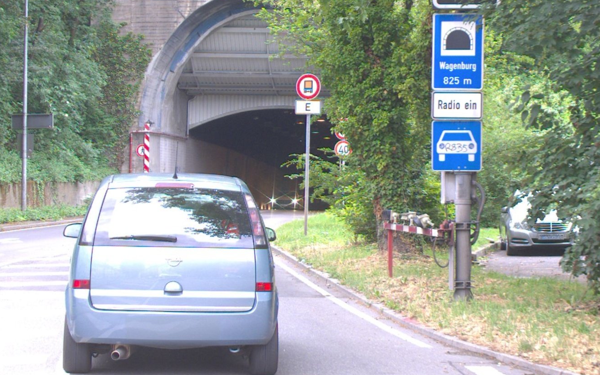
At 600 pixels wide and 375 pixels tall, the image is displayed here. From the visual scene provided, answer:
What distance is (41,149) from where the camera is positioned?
52.4 m

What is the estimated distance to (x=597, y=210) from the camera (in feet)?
46.7

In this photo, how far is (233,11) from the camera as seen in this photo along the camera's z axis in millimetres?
74897

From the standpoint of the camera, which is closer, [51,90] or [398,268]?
[398,268]

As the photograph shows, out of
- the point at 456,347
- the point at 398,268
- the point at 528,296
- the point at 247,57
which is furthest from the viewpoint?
the point at 247,57

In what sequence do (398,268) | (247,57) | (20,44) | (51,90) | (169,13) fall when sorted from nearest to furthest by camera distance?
1. (398,268)
2. (20,44)
3. (51,90)
4. (169,13)
5. (247,57)

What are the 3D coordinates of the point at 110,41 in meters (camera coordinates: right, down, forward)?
(-7.56, -5.79, 62.01)

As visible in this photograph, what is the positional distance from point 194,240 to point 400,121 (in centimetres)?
1362

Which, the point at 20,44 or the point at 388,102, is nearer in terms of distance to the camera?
the point at 388,102

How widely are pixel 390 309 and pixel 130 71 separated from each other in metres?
55.7

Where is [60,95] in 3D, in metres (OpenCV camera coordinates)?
(-8.90, -3.40, 57.70)

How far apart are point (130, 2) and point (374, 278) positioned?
40.8 m

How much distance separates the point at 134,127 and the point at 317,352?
59.5 m

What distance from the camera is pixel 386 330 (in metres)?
16.8

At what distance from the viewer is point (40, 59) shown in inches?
2059

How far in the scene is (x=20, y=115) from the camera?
54.2 meters

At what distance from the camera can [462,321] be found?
52.8 feet

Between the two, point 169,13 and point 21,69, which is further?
point 169,13

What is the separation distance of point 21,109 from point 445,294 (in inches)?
1513

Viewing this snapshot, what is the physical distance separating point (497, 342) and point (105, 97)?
2306 inches

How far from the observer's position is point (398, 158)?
2501 cm

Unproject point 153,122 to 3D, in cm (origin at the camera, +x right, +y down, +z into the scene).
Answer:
(-691, -302, 7315)

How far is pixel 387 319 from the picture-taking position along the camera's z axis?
18.0 m
